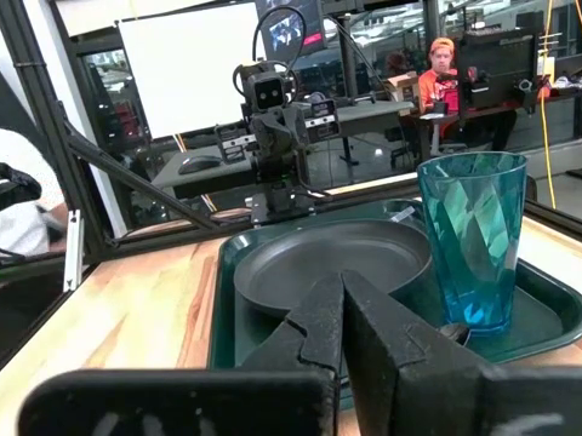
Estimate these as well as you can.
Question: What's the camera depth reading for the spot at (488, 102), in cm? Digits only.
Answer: 226

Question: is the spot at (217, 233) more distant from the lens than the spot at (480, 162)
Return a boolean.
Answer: true

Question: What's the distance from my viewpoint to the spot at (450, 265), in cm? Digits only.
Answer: 36

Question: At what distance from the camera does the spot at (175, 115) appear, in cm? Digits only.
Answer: 309

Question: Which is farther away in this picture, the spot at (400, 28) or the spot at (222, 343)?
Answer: spot at (400, 28)

